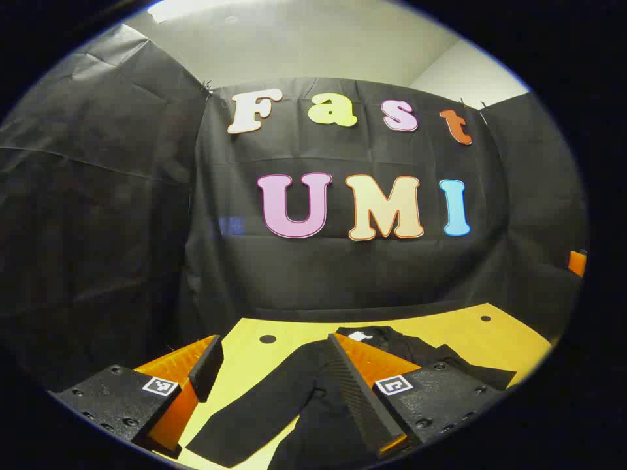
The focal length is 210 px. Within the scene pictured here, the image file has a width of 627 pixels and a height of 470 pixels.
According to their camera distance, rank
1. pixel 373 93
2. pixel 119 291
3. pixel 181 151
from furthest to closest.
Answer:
1. pixel 373 93
2. pixel 181 151
3. pixel 119 291

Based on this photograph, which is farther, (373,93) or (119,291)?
(373,93)

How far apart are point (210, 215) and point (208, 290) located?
38.4 centimetres

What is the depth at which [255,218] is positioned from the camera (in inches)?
32.27

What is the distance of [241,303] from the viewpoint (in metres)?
0.80

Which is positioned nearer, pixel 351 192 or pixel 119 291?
pixel 119 291

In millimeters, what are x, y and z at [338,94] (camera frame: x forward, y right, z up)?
(824, 171, 810)

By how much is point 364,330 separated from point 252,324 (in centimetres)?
36.7

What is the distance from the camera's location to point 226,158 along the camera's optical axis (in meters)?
0.84

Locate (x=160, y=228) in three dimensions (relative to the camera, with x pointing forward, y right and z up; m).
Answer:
(0.577, -0.525, 0.027)

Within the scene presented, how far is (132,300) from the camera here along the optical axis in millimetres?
378

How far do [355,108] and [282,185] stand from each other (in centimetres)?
58.4

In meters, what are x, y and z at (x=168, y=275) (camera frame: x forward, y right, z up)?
(0.600, -0.515, -0.168)

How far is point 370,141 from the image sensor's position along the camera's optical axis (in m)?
0.81

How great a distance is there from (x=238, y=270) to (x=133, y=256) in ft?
1.46

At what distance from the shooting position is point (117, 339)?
0.27 meters

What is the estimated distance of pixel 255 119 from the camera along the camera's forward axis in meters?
0.84

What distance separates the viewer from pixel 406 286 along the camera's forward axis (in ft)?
2.51

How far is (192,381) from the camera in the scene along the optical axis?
62 mm

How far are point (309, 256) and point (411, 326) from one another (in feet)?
1.61

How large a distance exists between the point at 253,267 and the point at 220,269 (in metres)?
0.15

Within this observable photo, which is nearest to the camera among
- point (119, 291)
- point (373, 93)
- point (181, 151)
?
point (119, 291)
